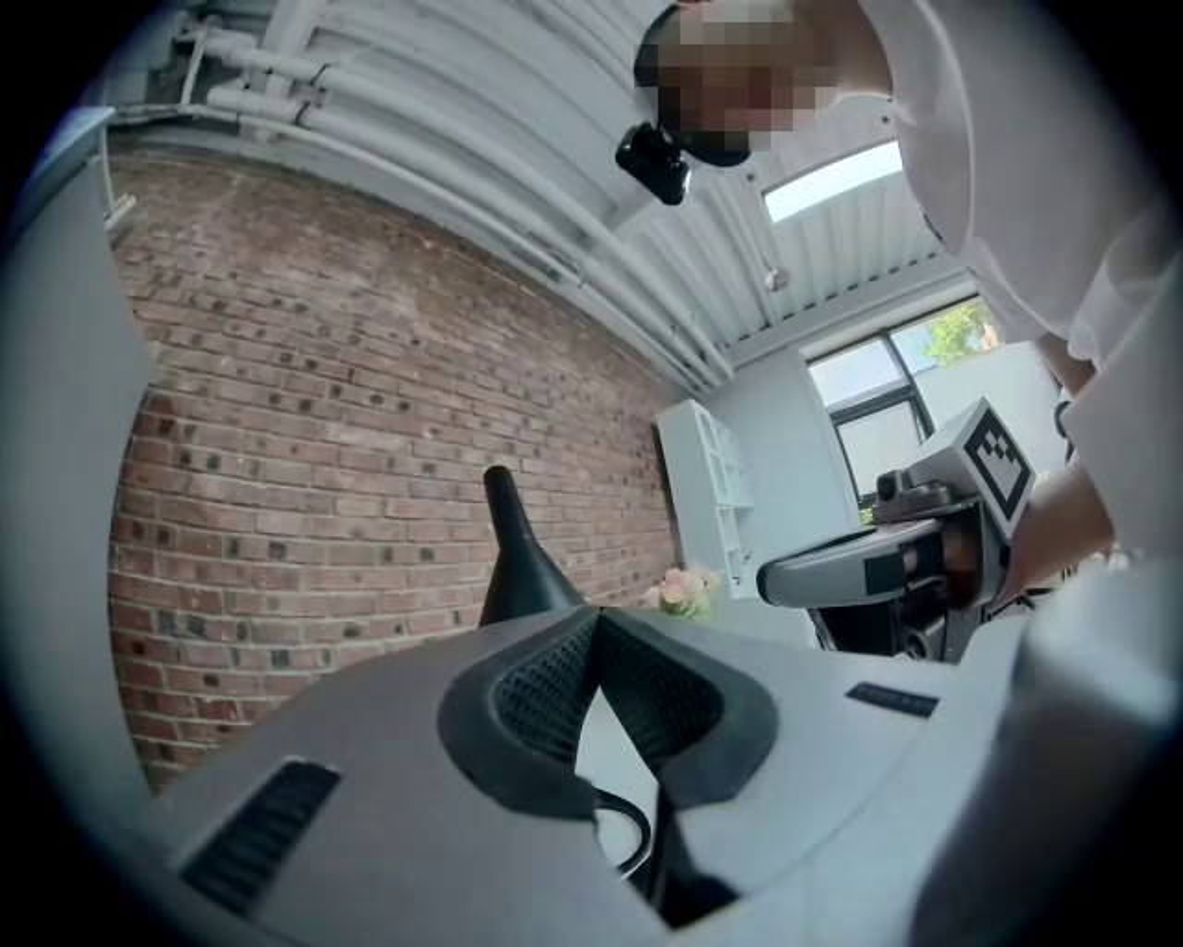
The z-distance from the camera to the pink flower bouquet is 520 mm.
